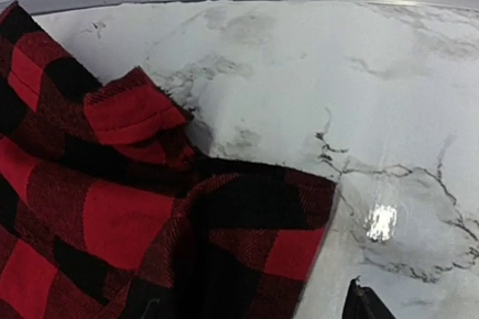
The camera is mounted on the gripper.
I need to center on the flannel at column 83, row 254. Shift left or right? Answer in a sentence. To bring the tool in line with the flannel at column 83, row 254, nudge it left.
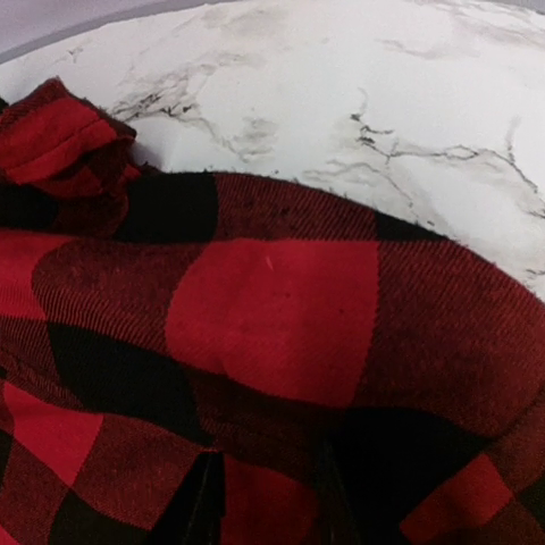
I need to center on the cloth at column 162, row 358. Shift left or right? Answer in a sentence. To bring the tool in line with the cloth at column 162, row 358, nudge it left.
